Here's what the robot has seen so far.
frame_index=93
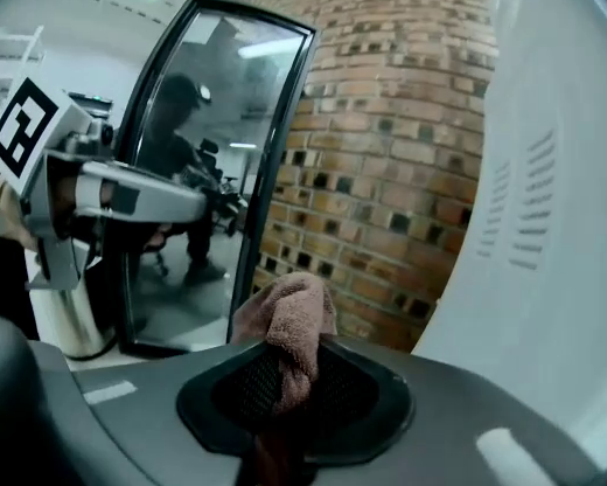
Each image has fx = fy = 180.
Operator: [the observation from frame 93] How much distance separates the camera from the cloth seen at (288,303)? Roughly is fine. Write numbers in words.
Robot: ten centimetres
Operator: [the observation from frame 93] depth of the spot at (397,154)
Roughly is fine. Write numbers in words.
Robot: forty centimetres
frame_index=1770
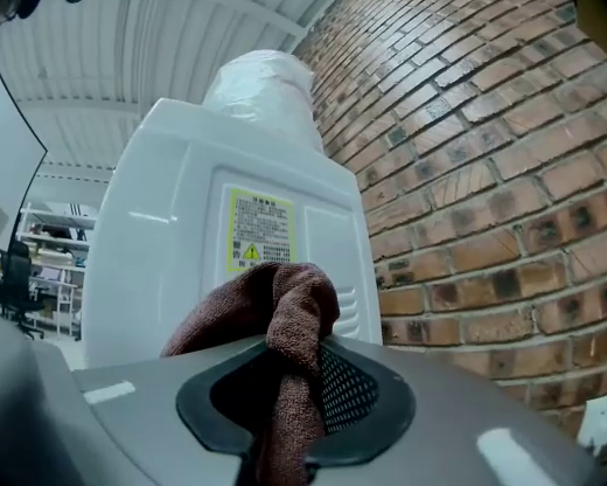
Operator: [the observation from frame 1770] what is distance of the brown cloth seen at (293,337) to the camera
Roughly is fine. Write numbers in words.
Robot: eight centimetres
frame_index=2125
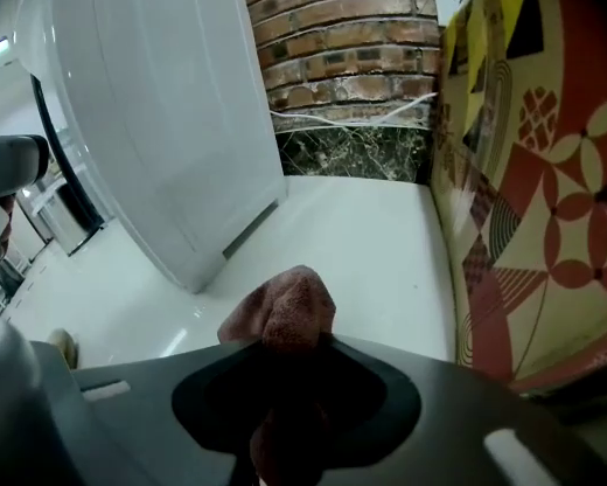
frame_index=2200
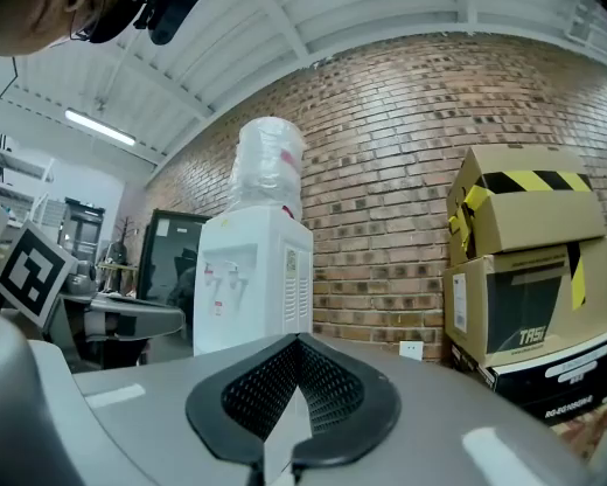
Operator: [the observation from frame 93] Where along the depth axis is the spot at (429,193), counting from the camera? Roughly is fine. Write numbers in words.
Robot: thirty-seven centimetres
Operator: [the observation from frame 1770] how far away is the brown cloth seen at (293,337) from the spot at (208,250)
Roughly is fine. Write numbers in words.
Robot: eight centimetres
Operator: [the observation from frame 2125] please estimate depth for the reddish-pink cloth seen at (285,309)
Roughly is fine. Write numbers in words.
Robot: nine centimetres
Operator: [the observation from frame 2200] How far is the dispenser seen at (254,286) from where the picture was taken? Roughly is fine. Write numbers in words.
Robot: forty-four centimetres
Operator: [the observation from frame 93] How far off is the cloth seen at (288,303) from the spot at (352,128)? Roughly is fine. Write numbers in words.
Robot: fifty-two centimetres
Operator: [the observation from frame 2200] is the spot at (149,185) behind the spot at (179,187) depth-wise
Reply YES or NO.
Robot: YES
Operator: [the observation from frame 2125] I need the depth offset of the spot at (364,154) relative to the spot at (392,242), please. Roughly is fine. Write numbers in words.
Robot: fourteen centimetres
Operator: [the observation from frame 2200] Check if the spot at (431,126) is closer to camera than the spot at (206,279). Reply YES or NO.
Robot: NO
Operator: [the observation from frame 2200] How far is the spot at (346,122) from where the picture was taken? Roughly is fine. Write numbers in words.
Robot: eighty-eight centimetres
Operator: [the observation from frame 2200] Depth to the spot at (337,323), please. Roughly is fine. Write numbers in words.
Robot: seventy centimetres
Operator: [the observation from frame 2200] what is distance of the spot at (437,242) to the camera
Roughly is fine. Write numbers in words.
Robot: fifty-nine centimetres
